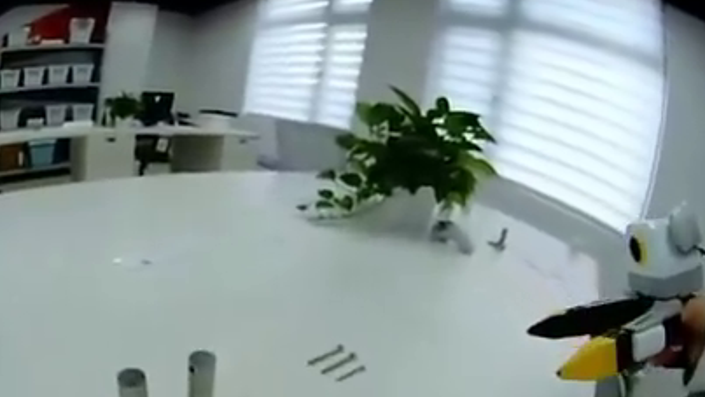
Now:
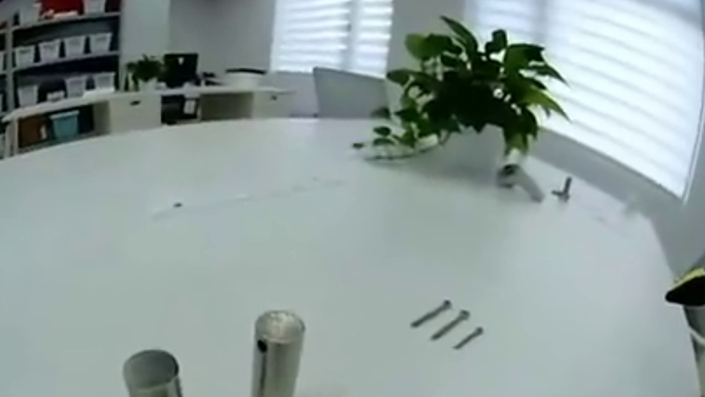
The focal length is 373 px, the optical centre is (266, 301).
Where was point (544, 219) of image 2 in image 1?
[470, 270]
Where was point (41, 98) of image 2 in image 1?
[21, 123]
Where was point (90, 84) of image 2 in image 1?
[69, 114]
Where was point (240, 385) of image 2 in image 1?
[182, 396]
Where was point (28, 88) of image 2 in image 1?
[10, 111]
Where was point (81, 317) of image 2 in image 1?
[76, 346]
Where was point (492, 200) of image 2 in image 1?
[424, 253]
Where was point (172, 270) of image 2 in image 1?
[140, 316]
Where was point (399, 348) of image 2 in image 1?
[295, 379]
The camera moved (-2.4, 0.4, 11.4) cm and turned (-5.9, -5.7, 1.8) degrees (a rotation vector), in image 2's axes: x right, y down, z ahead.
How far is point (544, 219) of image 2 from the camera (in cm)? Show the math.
Match in image 1: (470, 270)
Lens distortion: too large to triangulate
Estimated depth ≈ 53.6 cm
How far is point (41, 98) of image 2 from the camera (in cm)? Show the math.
Match in image 1: (21, 123)
Lens distortion: too large to triangulate
Estimated depth ≈ 353.5 cm
